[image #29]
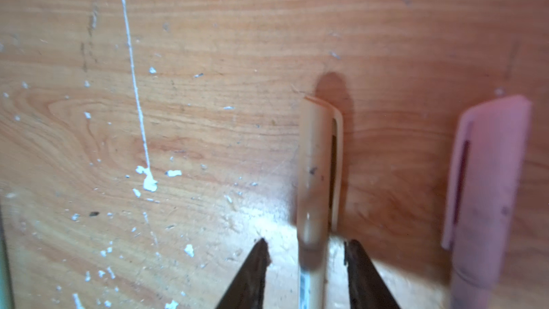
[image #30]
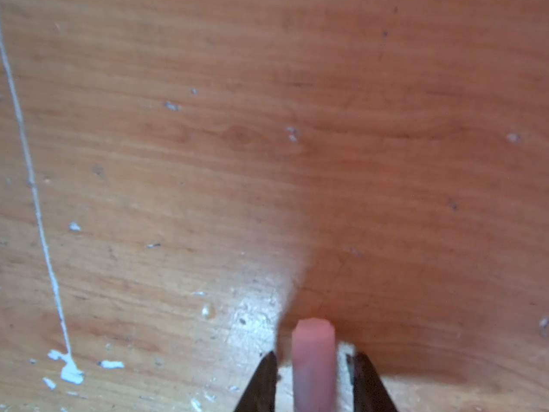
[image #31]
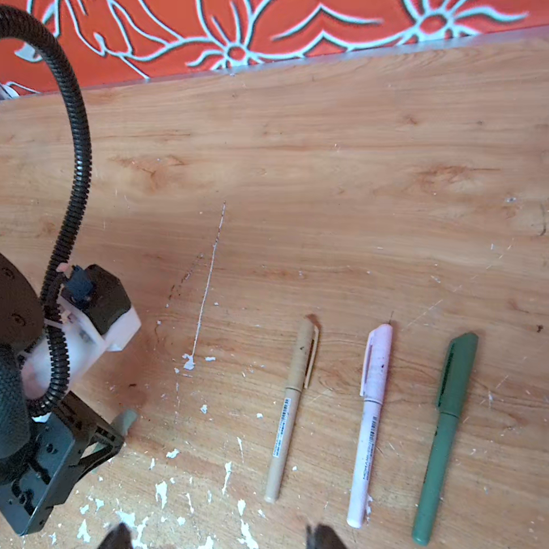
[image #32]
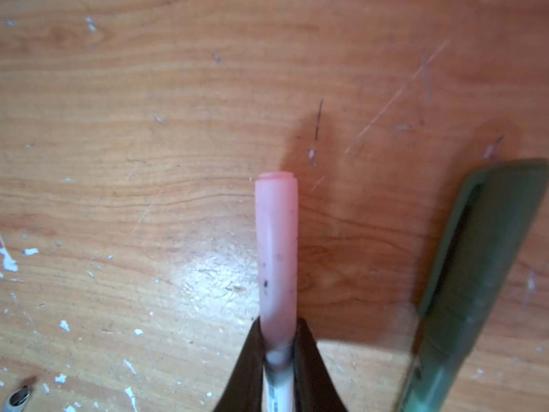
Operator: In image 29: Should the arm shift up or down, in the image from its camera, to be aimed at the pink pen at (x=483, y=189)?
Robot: Up.
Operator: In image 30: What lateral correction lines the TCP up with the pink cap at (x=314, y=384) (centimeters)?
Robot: Right by 0.1 cm.
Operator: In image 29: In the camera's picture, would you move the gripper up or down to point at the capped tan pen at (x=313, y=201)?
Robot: Up.
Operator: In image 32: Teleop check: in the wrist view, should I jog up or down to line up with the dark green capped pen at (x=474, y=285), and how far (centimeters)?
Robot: Up by 3.6 cm.
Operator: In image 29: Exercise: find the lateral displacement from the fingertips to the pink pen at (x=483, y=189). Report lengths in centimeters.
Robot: Right by 5.7 cm.
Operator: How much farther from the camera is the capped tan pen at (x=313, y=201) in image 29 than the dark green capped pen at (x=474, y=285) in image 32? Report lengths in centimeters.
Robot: 2.3 cm.
